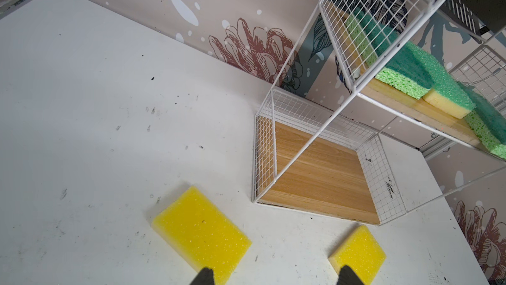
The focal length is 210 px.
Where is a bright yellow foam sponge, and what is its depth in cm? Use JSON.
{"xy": [205, 237], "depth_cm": 27.7}
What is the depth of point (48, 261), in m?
0.217
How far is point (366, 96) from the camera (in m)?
0.203
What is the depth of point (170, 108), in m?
0.386
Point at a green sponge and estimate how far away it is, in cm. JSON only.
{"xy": [494, 130], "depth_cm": 26.5}
